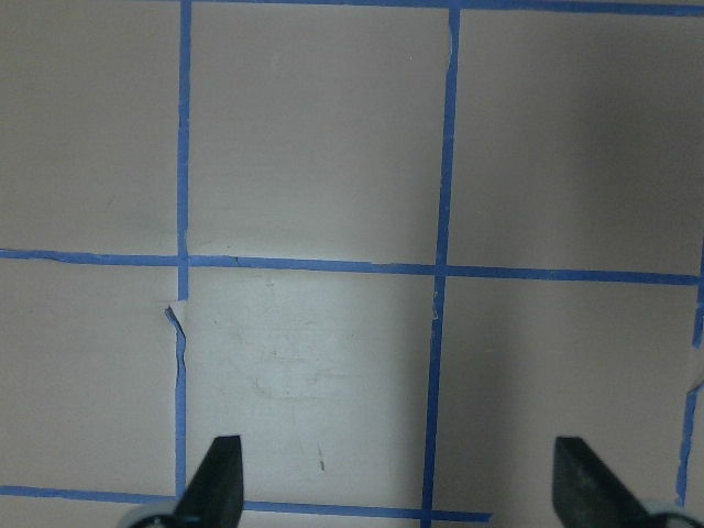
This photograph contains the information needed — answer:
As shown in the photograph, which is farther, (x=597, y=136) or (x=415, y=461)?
(x=415, y=461)

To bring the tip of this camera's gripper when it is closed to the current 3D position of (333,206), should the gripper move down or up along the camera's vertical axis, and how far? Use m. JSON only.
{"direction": "up", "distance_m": 0.111}

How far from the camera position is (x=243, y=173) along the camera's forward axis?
47.1cm

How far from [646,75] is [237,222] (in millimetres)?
392

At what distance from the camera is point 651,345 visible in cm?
47.5

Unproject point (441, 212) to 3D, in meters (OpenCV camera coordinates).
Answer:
(0.078, -0.046, 0.469)

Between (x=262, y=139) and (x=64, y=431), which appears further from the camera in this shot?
(x=64, y=431)

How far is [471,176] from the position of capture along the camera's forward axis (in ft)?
1.524

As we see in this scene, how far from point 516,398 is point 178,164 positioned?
0.386 m

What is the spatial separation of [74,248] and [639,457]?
1.887 ft

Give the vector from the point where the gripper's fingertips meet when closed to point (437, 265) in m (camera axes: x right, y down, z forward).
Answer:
(0.063, -0.056, 0.313)

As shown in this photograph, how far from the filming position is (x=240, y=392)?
1.613 ft

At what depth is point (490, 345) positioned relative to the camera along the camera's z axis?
47.9 cm

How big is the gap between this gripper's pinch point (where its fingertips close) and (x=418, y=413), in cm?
34.2

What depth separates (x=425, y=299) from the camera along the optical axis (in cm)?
47.7

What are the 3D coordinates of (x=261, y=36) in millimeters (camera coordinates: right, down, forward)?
(-86, -204, 458)

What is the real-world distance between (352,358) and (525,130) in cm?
26.3

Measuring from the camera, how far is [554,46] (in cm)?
45.1

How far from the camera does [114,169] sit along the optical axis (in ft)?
1.556

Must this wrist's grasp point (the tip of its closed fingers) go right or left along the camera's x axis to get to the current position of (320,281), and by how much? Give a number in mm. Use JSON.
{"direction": "left", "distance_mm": 46}

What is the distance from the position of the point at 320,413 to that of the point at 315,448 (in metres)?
0.036

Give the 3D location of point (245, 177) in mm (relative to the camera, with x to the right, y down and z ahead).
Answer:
(-103, -79, 471)

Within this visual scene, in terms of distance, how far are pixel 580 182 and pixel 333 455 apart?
0.347m

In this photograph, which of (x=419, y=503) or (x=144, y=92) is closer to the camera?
(x=144, y=92)

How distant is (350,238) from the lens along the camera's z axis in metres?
0.474
